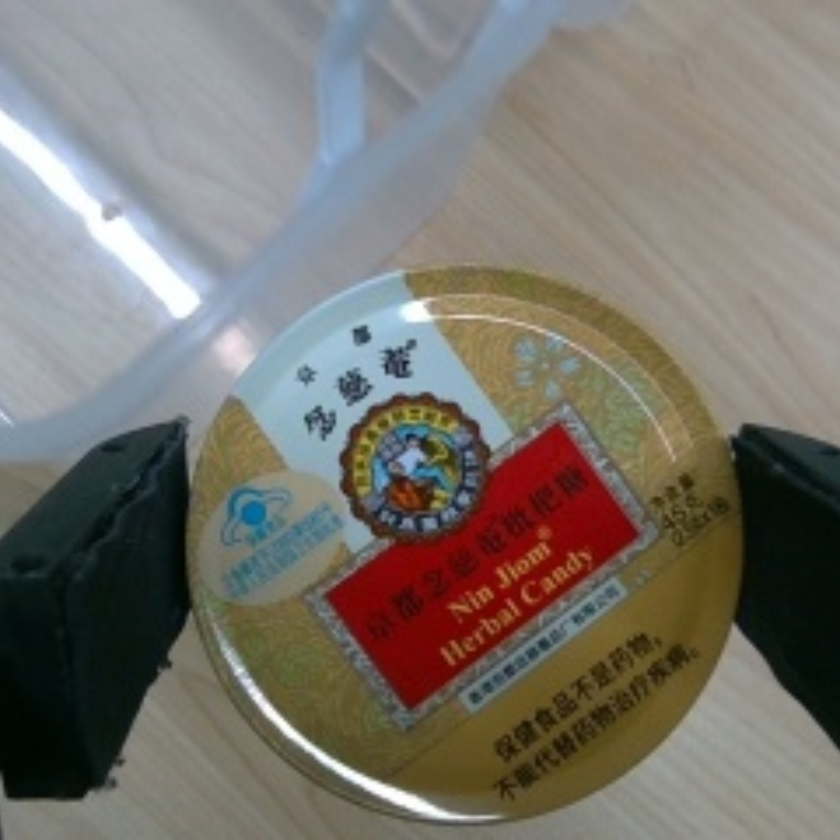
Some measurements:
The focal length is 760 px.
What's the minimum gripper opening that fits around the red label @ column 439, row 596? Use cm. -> 1.3 cm
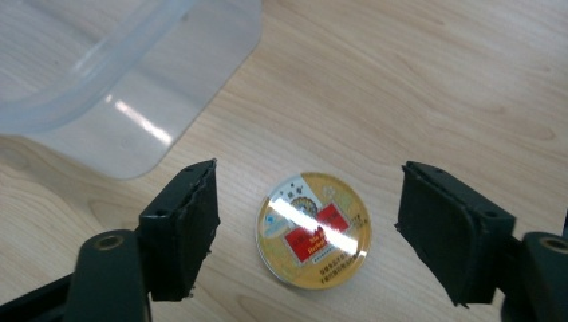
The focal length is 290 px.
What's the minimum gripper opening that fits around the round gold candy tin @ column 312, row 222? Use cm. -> 6.8 cm
